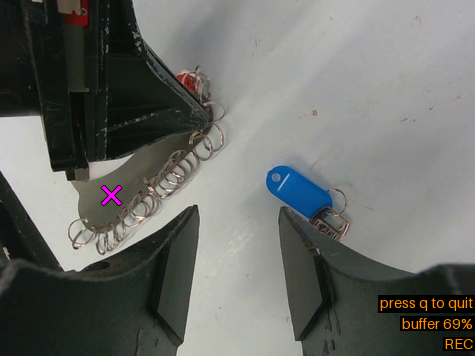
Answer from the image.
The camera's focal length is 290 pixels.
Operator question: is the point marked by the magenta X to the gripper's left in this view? Yes.
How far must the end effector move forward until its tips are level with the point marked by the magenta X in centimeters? 6.3
